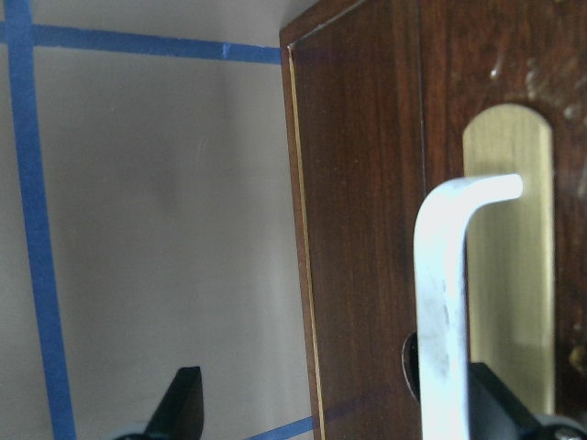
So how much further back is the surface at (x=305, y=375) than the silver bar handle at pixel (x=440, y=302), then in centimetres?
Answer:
16.2
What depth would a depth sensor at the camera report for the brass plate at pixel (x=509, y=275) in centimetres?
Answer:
13.6
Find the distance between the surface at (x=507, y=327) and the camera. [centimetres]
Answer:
13.9
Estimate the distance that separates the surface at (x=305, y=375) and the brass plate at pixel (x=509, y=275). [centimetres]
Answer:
18.4
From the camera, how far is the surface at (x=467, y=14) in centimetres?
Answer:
14.2
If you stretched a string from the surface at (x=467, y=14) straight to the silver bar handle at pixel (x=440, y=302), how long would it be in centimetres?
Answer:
9.7
